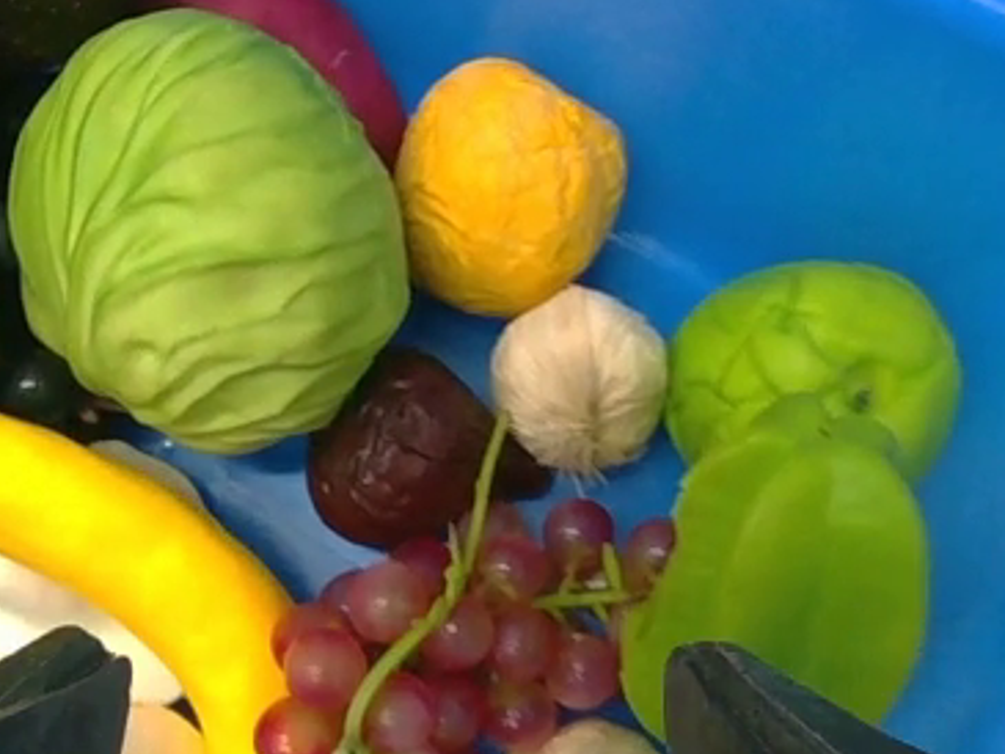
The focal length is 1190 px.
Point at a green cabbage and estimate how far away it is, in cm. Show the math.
Location: (202, 210)
Edge pixels: (37, 111), (377, 351)
Size in the image = sqrt((377 - 37)**2 + (351 - 111)**2) = 416 px
Physical size ~ 9.0 cm
Distance = focal length * physical size / size in the image = 1190 * 9.0 / 416 = 25.7 cm
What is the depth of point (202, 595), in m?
0.273
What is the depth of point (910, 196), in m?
0.259
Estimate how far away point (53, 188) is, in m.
0.254
